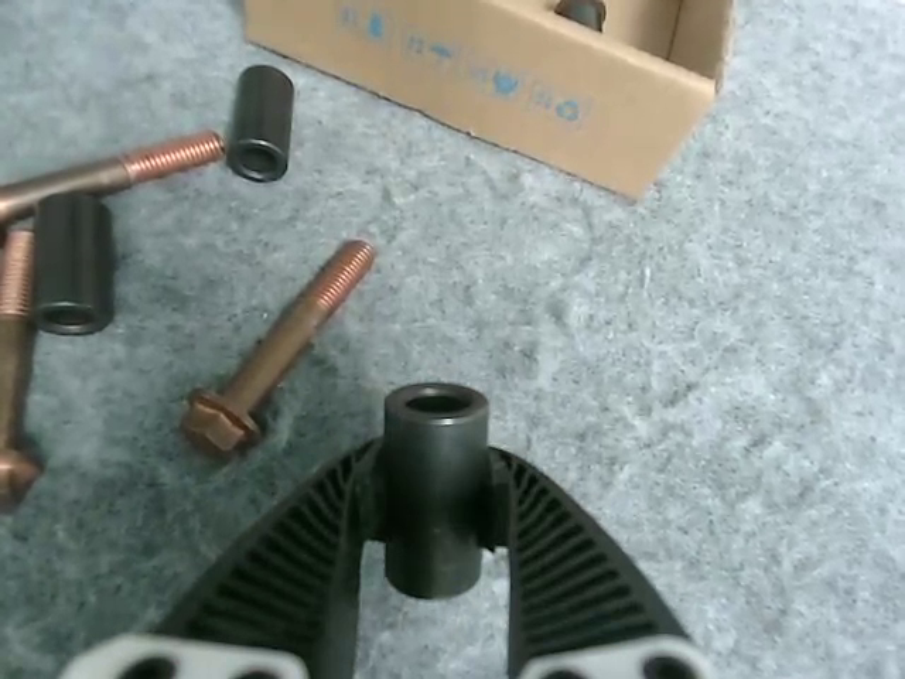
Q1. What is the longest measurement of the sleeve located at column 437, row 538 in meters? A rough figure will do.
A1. Roughly 0.04 metres.

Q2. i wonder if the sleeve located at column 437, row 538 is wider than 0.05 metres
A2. No.

